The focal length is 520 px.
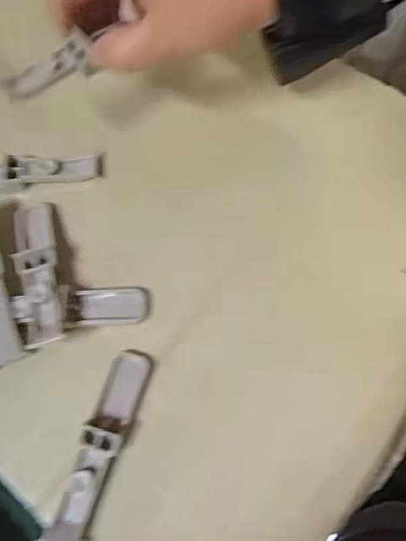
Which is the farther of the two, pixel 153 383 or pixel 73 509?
pixel 153 383

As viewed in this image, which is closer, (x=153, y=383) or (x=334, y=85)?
(x=153, y=383)

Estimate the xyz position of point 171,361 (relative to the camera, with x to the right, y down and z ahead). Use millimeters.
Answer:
(-18, 51, 293)

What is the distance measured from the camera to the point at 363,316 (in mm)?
298

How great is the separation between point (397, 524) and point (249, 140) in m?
0.349

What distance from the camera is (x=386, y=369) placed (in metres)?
0.287

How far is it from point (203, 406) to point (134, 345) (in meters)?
0.052

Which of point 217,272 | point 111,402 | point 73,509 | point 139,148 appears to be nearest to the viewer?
point 73,509

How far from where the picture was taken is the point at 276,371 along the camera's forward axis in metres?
0.290

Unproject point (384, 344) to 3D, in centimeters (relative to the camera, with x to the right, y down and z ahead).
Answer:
(10.3, 4.2, 29.2)

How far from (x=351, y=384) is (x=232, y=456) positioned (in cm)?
7.6

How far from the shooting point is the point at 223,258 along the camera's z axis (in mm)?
320

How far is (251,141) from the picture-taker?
0.343 meters

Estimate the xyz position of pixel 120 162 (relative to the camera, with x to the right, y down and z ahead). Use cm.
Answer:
(-5.5, -7.3, 34.5)

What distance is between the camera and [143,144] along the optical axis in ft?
1.145

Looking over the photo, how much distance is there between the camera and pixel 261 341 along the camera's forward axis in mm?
299

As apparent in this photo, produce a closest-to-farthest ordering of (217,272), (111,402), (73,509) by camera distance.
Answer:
(73,509) → (111,402) → (217,272)

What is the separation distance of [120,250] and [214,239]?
5.9cm

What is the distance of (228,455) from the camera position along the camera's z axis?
26.7 cm

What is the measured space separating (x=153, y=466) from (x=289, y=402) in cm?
7.9

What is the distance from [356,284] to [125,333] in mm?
139

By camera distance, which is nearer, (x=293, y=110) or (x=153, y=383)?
(x=153, y=383)

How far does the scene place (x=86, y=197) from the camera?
33.6 centimetres
